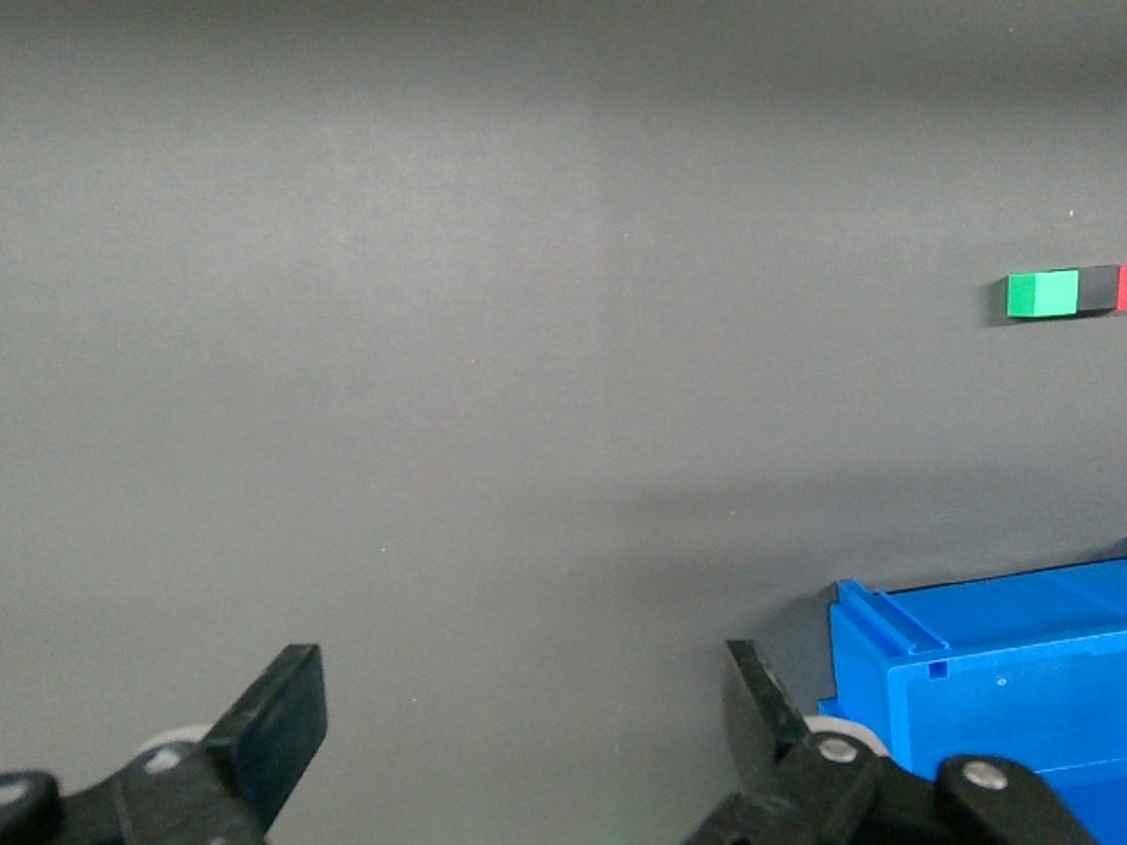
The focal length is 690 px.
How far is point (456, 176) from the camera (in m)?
0.554
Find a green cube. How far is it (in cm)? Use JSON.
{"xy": [1034, 294], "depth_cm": 55.6}
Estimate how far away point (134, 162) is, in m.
0.543
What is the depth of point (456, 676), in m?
0.614
